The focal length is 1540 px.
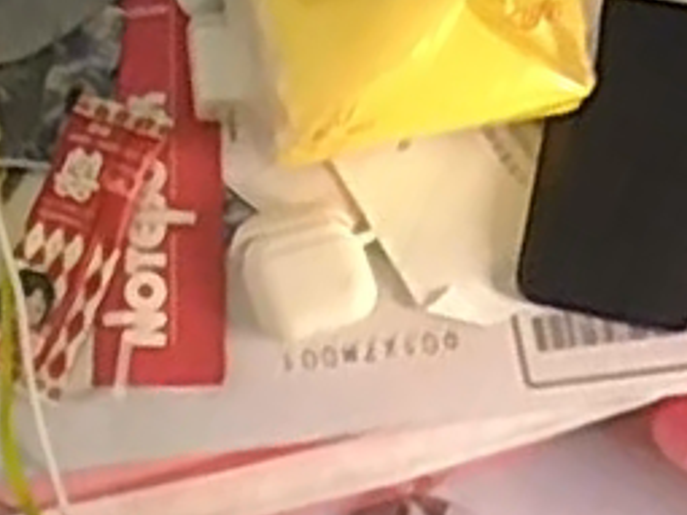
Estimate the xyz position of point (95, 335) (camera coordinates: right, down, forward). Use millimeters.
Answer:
(-104, 33, 642)

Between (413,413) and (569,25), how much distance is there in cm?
17.2

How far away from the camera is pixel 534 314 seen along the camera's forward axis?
2.170 feet

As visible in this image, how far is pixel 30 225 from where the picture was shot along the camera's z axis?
656 mm

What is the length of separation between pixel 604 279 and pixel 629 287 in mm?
12

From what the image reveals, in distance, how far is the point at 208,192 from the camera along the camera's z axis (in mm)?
669

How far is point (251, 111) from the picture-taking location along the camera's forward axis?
0.662m

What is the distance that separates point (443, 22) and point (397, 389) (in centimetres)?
15.4

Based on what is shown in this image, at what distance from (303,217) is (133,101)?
0.095 meters

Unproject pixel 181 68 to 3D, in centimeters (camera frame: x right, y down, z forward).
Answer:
(-7.2, -8.4, 68.1)

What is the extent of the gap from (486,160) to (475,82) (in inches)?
1.83

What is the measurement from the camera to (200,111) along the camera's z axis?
67.2 centimetres

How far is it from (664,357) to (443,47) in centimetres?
15.8

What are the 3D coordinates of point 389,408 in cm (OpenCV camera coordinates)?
(1.9, 6.3, 65.4)

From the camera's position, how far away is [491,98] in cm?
66.1

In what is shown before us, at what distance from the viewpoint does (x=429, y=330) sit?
0.660m

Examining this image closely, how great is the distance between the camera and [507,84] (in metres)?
0.656

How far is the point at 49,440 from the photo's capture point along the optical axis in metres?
0.636
